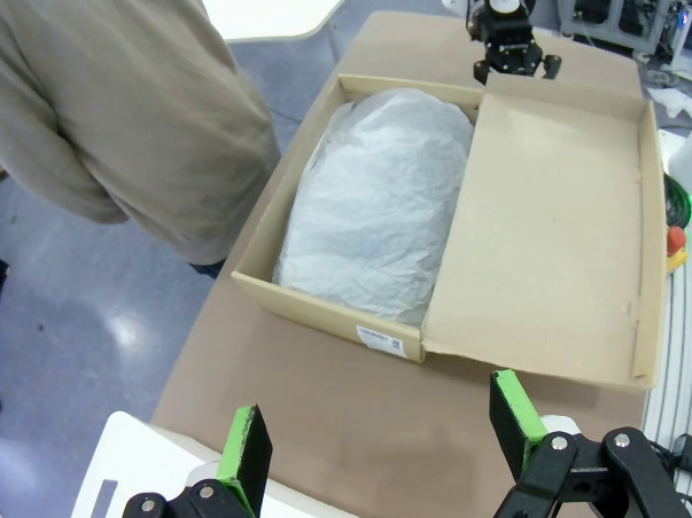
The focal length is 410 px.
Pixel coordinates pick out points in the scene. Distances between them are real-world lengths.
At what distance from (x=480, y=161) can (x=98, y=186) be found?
0.49 metres

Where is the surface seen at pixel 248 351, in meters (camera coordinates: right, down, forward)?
(-0.125, 0.117, 0.510)

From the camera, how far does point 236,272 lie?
437 mm

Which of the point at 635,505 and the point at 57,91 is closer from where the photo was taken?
the point at 635,505

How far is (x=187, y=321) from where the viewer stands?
1.52m

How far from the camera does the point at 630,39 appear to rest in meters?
2.04

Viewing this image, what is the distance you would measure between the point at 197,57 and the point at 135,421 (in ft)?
1.50

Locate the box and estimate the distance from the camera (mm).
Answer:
(320, 311), 424 mm

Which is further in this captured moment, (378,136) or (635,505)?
(378,136)

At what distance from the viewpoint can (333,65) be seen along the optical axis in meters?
2.05

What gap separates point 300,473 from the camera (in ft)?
1.42

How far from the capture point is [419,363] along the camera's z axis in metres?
0.47

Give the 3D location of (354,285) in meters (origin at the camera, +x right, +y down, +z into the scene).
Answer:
(0.008, 0.027, 0.418)

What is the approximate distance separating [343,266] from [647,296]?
305 millimetres

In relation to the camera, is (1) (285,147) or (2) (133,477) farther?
(1) (285,147)

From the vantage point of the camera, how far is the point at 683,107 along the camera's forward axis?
1.79 metres

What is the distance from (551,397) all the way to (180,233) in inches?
22.54

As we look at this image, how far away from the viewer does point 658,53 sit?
206.7 centimetres
